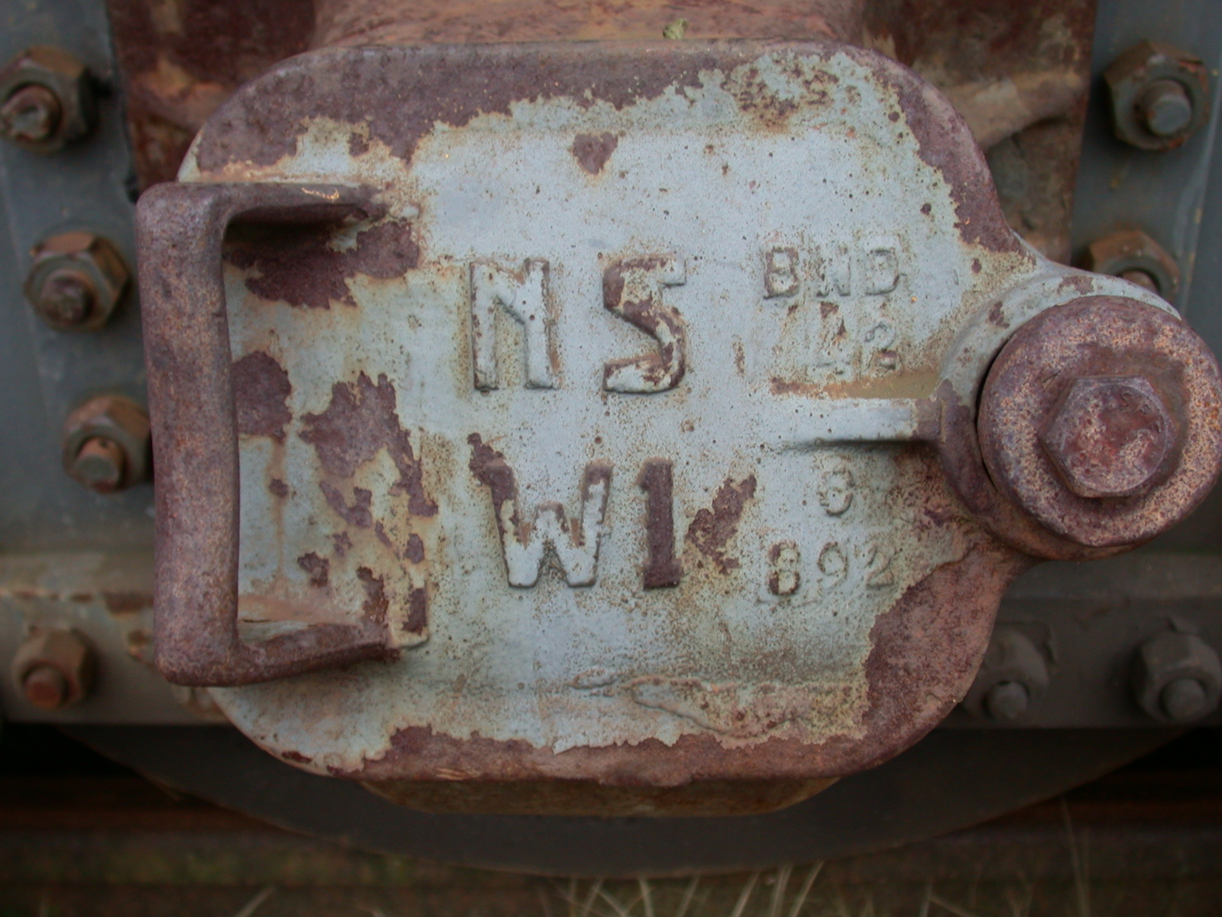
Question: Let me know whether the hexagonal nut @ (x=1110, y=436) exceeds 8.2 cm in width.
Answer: no

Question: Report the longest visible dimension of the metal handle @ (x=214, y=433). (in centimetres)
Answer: Probably 14.7 cm.

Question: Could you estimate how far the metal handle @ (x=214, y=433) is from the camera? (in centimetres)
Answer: Its depth is about 48.4 cm.

